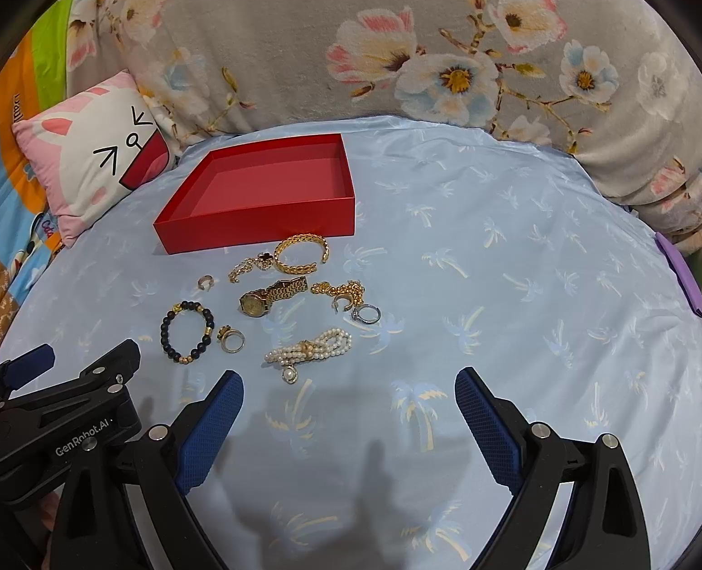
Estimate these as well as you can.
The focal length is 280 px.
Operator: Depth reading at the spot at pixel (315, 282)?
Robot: Roughly 26.7 centimeters
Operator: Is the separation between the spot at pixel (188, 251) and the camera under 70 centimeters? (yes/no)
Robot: Yes
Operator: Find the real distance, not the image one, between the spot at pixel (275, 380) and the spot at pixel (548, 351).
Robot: Roughly 24.1 centimeters
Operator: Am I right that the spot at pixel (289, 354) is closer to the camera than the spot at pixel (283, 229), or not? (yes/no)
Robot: Yes
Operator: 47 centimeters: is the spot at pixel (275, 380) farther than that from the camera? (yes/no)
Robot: No
